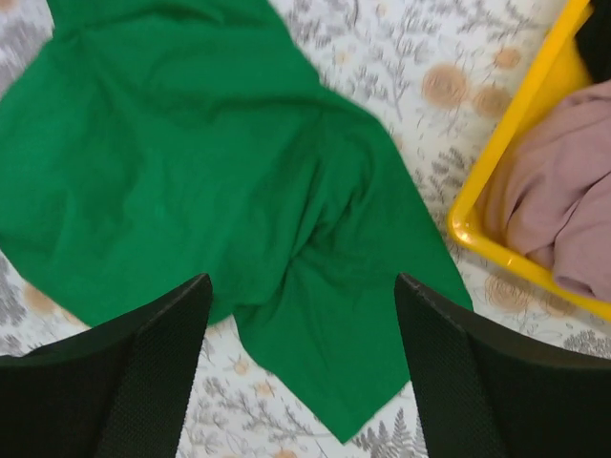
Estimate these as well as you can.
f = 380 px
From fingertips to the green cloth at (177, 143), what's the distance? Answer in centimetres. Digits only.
25.9
